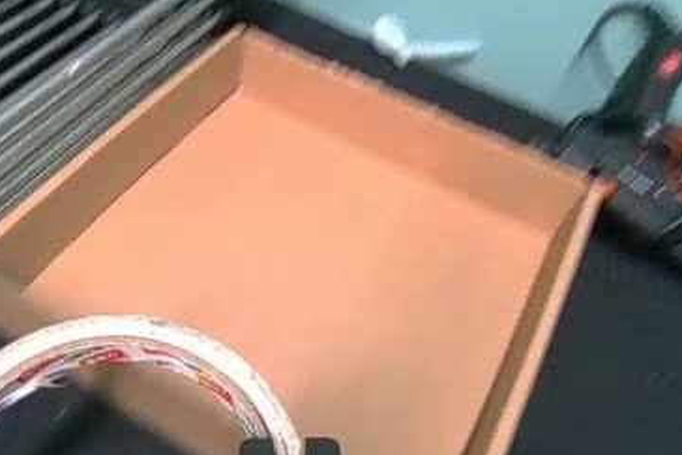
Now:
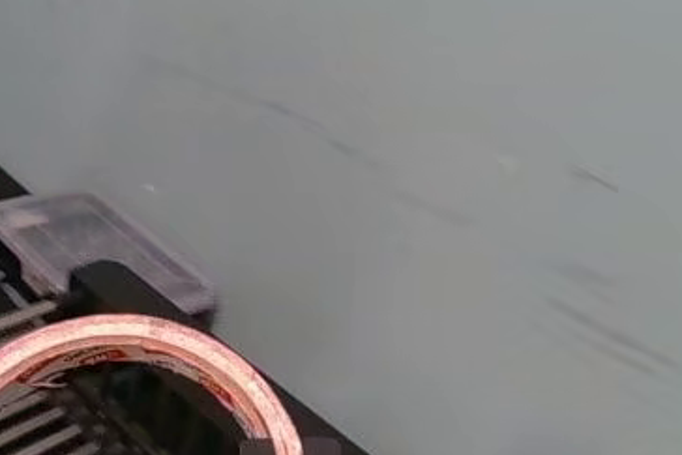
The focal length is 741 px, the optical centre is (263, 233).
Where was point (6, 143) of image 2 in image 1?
out of view
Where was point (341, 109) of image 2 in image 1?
out of view
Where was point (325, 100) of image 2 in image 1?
out of view
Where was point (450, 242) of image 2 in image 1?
out of view
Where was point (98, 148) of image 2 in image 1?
out of view
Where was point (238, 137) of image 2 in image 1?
out of view
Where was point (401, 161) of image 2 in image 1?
out of view
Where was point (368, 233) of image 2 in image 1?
out of view
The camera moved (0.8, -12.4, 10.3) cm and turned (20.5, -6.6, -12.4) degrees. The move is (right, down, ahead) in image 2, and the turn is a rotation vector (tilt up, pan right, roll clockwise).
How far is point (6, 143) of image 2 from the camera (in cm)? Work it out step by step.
Same point in image 1: out of view, so can't triangulate
Estimated depth ≈ 66.6 cm
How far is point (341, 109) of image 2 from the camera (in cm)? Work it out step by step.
Same point in image 1: out of view, so can't triangulate
Estimated depth ≈ 39.6 cm
